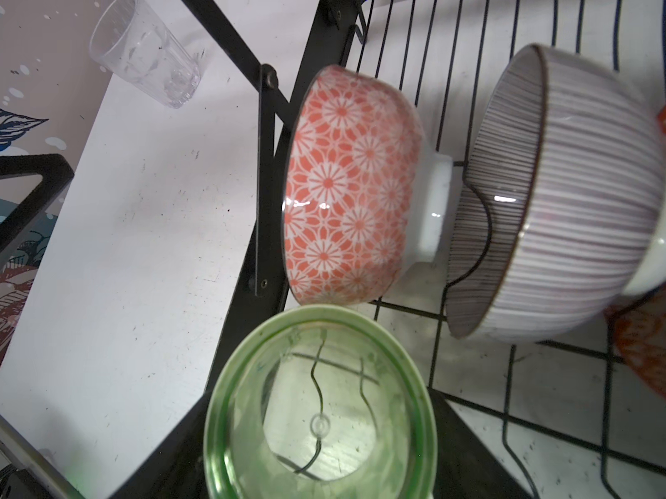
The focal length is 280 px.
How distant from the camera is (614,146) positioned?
7.6 cm

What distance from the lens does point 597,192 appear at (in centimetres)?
7.5

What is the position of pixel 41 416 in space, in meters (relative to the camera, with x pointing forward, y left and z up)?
(0.319, 0.345, -0.185)

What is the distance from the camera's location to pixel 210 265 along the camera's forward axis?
271 mm

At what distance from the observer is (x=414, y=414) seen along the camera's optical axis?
0.073m

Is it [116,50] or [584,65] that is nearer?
[584,65]

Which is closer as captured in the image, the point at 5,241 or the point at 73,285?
the point at 5,241

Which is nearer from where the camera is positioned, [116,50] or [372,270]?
[372,270]

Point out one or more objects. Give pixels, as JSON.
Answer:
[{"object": "green tumbler", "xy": [319, 406]}]

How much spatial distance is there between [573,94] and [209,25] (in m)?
0.130

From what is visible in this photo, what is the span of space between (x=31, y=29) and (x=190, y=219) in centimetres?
46.2

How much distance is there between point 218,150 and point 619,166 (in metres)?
0.319

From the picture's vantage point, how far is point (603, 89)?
80 millimetres

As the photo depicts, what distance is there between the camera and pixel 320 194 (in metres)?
0.101

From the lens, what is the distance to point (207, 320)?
256mm

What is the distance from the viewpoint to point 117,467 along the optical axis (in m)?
0.256

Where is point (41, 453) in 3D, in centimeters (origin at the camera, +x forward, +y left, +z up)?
(30.3, 32.7, -21.5)
